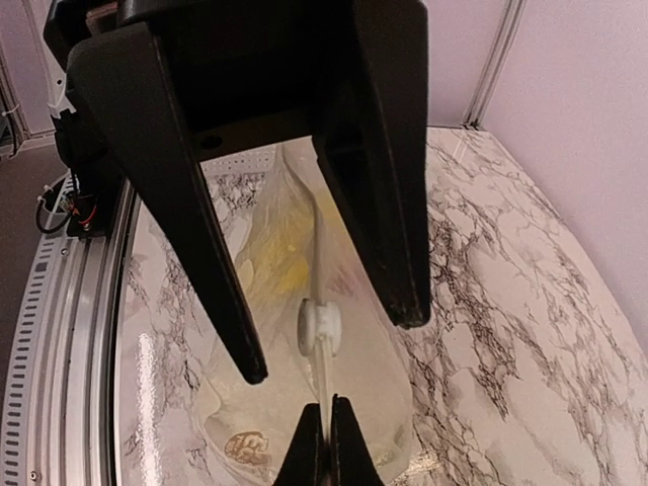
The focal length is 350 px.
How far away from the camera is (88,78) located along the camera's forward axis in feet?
0.170

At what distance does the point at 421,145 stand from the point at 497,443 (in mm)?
353

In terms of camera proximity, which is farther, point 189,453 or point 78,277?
point 78,277

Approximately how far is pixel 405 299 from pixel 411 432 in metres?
0.279

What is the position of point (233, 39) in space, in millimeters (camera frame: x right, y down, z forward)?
(-19, -46, 70)

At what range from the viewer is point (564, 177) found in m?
0.538

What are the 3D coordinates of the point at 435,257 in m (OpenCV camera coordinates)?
(0.157, 0.023, 0.438)

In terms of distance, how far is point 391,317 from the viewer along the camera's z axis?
0.089m

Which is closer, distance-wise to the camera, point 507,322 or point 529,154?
point 507,322

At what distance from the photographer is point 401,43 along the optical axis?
6.5cm

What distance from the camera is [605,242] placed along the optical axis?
17.96 inches

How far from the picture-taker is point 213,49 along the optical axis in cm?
7.1

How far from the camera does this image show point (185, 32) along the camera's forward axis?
0.063 m

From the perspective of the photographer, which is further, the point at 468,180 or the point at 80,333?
the point at 468,180

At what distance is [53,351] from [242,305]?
36.6 centimetres

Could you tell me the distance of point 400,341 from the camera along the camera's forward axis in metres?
0.355

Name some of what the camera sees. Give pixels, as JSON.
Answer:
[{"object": "white slider", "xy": [316, 326]}]

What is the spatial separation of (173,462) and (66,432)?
0.115 m
